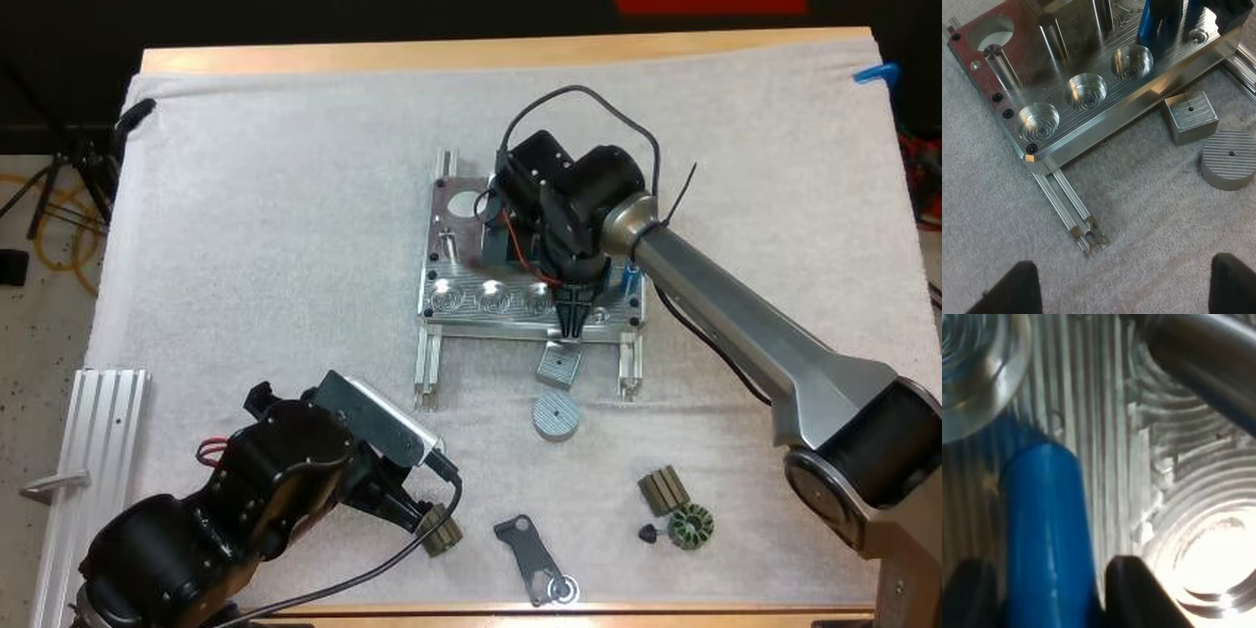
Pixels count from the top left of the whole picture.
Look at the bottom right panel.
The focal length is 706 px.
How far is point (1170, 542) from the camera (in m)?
0.166
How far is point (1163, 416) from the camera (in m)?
0.153
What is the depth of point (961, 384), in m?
0.143
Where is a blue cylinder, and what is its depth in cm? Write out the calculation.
Pixel: (1044, 547)
Edges: (1008, 557), (1092, 556)
Apparent size = √((1092 − 1008)² + (557 − 556)²) = 84 px
True size ≈ 1.4 cm
Distance = focal length × true size / apparent size = 706 × 1.4 / 84 = 11.8 cm
